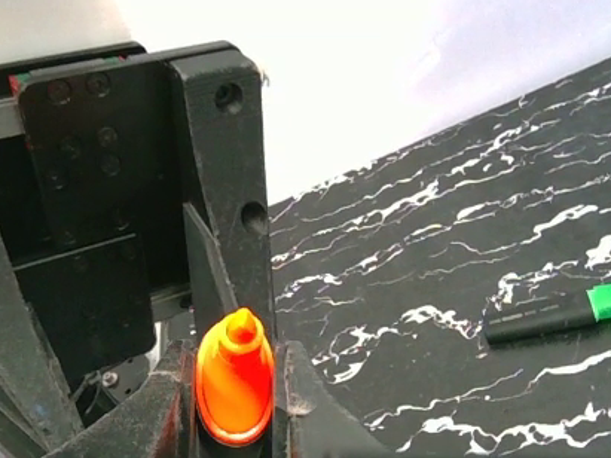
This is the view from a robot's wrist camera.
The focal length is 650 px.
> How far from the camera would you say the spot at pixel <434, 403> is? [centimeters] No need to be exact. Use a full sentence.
Measured from the camera, the spot at pixel <434, 403> is 45 centimeters away.
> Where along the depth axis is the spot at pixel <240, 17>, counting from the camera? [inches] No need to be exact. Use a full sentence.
Measured from the camera, the spot at pixel <240, 17> is 26 inches away.
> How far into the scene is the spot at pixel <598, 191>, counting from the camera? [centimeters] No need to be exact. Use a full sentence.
Looking through the camera, the spot at pixel <598, 191> is about 55 centimeters away.
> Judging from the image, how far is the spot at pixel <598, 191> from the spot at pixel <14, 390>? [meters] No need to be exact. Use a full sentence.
The distance separating the spot at pixel <598, 191> and the spot at pixel <14, 390> is roughly 0.52 meters.
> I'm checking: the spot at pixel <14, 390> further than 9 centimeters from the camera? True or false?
True
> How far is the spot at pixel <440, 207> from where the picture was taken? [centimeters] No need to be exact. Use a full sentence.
The depth of the spot at pixel <440, 207> is 61 centimeters.
